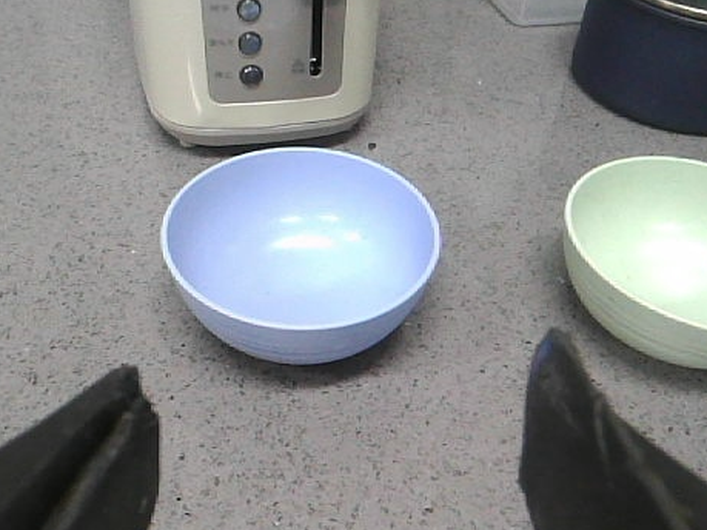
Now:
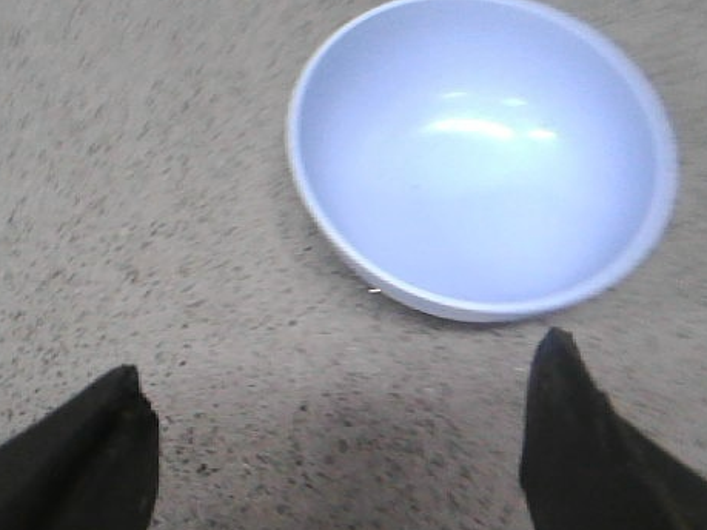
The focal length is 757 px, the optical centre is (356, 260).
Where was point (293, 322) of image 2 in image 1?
[172, 397]
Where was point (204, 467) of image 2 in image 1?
hidden
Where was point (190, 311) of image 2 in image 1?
hidden
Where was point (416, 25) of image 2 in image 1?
[253, 174]
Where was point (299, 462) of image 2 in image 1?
[179, 498]
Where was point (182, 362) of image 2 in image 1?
hidden
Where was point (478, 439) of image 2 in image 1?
[329, 463]
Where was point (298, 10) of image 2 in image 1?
[170, 189]
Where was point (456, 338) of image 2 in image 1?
[307, 394]
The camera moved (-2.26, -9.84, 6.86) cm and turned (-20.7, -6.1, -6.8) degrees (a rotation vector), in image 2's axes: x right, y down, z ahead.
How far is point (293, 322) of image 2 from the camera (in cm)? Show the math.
Match in image 1: (172, 397)
Lens distortion: small
With the camera's turn undone = (172, 397) rotated by (20.7, 6.1, 6.8) degrees = (257, 103)
Parallax in y = 103 - 322 = -219 px
Pixels from centre = 103 - 260 = -157 px
Depth = (focal length * move down - pixels from centre * move ahead) / parallax = (757 * (-9.84) - (-157) * 6.86) / (-219) = (-7448.88 - (-1077.02)) / (-219) = -6371.86 / (-219) = 29.1 cm
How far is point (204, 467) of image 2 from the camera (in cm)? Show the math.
Match in image 1: hidden, so can't triangulate
Depth by eye ≈ 26.6 cm
